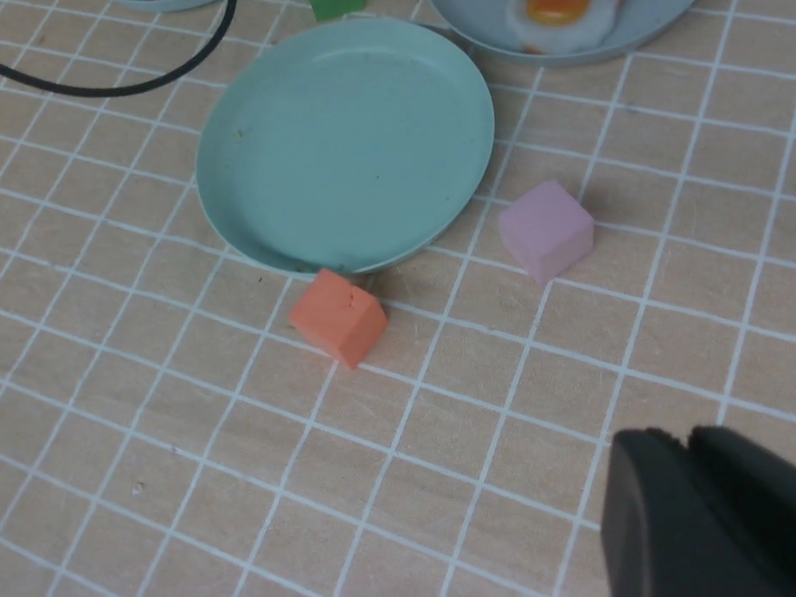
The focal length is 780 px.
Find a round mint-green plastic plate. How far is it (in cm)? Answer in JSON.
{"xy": [345, 148], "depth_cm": 49.5}
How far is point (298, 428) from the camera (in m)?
0.425
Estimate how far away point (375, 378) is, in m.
0.427
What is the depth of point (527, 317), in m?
0.422
